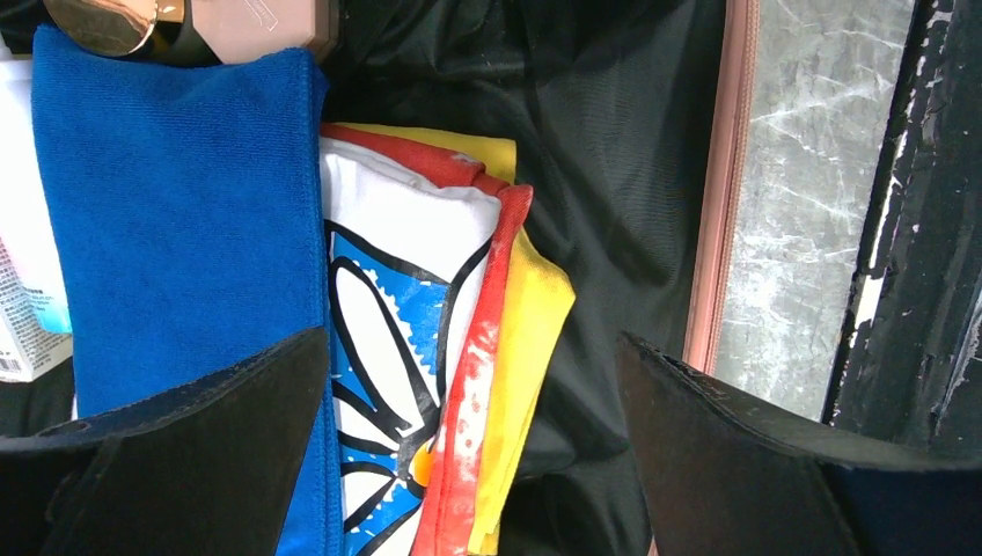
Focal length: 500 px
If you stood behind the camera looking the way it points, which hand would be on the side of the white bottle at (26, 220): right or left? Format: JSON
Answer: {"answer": "left"}
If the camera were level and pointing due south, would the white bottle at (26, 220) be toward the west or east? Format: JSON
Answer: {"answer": "east"}
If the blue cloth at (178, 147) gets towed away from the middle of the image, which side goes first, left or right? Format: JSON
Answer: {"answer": "left"}
